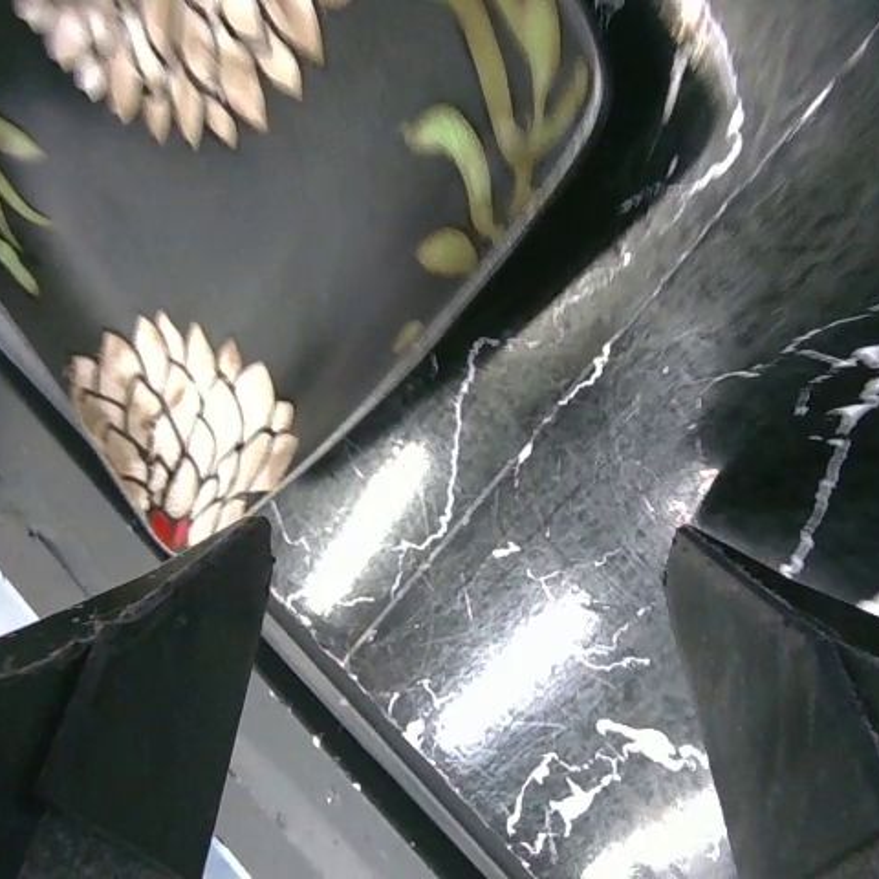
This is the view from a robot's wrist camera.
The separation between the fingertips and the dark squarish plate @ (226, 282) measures 11.2 cm.
